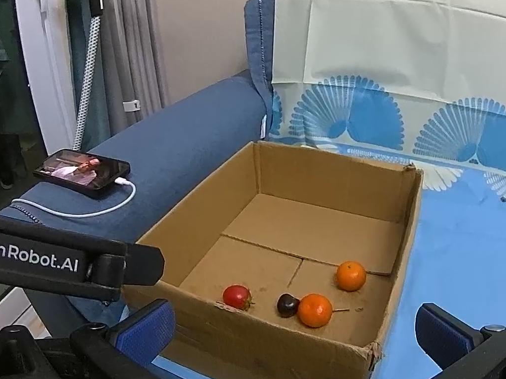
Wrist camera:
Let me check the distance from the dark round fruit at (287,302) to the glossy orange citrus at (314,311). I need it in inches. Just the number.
1.5

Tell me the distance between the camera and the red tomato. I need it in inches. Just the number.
16.8

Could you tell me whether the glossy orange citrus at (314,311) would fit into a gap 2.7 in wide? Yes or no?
Yes.

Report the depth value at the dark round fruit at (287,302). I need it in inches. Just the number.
16.6

